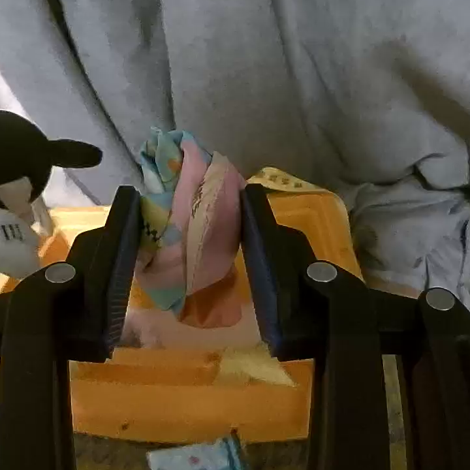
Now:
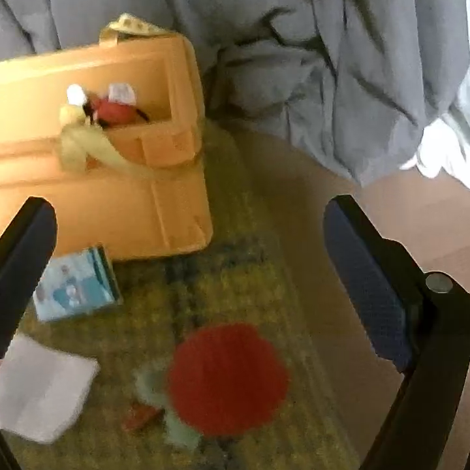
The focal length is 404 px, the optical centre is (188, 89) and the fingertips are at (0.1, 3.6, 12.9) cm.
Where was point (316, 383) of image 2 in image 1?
out of view
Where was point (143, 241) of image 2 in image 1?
[280, 424]
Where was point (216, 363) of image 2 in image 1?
out of view
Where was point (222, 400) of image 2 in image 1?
out of view
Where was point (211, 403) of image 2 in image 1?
out of view
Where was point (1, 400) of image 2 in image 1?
out of view
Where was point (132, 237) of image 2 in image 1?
[268, 419]
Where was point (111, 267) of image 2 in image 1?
[245, 453]
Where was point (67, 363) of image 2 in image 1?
out of view
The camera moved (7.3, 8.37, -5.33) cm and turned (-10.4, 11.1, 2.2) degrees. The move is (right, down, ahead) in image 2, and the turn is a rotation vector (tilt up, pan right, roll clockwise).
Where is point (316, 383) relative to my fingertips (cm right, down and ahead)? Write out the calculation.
In image 1: out of view, so can't triangulate
Depth by eye ≈ 21.7 cm
Right of the camera ≈ 8.9 cm
Down from the camera ≈ 20.6 cm
From the fingertips = (right, down, depth) - fingertips = (8.9, 20.6, 21.7) - (0.1, 3.6, 12.9) = (8.8, 17.0, 8.8) cm
Is that point where the fingertips would close? no
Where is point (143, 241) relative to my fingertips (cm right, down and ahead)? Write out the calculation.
In image 1: (280, 424)
Lens distortion: too large to triangulate
Depth by eye ≈ 34.6 cm
Right of the camera ≈ -4.1 cm
Down from the camera ≈ 13.8 cm
From the fingertips = (right, down, depth) - fingertips = (-4.1, 13.8, 34.6) - (0.1, 3.6, 12.9) = (-4.2, 10.2, 21.7) cm
Is that point where the fingertips would close? no
